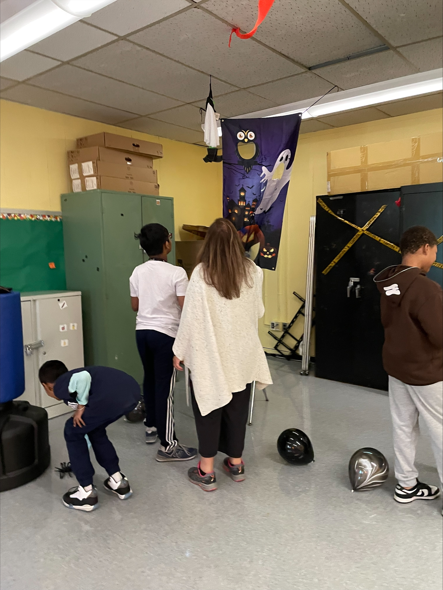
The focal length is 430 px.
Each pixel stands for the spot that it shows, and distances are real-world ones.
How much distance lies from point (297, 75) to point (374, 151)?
116 centimetres

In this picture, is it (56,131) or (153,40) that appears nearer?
(153,40)

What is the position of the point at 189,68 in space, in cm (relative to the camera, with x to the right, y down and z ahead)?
(-24, -169, 324)

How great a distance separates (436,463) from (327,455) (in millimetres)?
702

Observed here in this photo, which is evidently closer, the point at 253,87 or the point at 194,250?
the point at 253,87

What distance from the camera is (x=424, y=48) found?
3055 mm

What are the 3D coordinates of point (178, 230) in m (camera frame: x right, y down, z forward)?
(-0.54, -0.82, 5.47)

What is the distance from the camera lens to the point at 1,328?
2562 mm

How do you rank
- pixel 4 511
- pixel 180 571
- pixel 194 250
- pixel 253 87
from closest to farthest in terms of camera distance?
pixel 180 571
pixel 4 511
pixel 253 87
pixel 194 250

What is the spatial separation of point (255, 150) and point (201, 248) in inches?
44.4

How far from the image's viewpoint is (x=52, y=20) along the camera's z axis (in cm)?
228

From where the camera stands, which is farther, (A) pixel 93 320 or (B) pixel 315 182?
(B) pixel 315 182

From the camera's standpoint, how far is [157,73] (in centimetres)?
330

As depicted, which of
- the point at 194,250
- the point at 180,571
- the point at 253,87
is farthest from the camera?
the point at 194,250

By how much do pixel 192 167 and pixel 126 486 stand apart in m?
4.17

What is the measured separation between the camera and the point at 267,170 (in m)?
3.17

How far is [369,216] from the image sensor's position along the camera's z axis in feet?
13.5

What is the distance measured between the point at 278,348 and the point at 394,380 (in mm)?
3325

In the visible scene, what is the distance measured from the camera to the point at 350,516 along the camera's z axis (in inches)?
88.8

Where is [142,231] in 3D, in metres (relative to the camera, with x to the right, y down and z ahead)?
(-0.50, -0.41, 2.75)

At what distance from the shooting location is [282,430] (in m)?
3.33

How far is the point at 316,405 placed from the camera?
12.6ft

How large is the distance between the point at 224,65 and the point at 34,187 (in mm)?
2061
